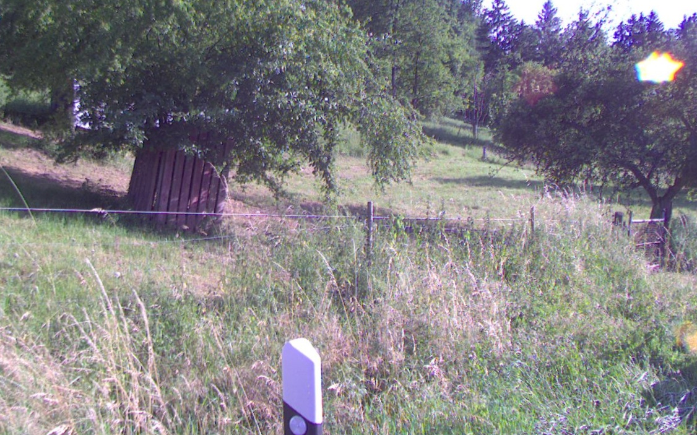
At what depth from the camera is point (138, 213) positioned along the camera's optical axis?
10264mm

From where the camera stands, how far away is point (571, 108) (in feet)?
68.0

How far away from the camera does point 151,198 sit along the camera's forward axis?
33.2ft

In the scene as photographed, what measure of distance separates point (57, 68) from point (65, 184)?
3313mm

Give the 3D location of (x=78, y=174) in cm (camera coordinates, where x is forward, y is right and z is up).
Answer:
(1349, -624, 97)

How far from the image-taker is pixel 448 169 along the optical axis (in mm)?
36589

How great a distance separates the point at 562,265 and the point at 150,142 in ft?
21.0

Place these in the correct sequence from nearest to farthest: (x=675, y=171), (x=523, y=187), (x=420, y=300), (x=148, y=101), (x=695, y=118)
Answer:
(x=420, y=300), (x=148, y=101), (x=675, y=171), (x=695, y=118), (x=523, y=187)

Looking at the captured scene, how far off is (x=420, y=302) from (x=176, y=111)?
5721 mm

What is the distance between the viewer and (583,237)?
37.3 feet

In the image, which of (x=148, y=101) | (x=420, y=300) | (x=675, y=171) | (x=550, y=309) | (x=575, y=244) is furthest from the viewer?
(x=675, y=171)

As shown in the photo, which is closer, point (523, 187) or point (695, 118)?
point (695, 118)

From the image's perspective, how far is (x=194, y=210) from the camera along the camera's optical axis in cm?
1056

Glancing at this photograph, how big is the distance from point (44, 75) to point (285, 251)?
584cm

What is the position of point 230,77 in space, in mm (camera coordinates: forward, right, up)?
(8957, -1748, 2006)

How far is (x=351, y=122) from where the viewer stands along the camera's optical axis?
11.2 metres

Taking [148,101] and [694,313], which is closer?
[694,313]

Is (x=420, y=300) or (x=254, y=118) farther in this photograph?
(x=254, y=118)

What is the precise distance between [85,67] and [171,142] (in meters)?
1.98

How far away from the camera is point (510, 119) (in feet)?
69.3

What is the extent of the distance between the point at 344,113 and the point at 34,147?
8.26 metres

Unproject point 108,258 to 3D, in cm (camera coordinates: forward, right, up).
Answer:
(691, -283, -47)

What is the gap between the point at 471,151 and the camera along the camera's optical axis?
49632 millimetres
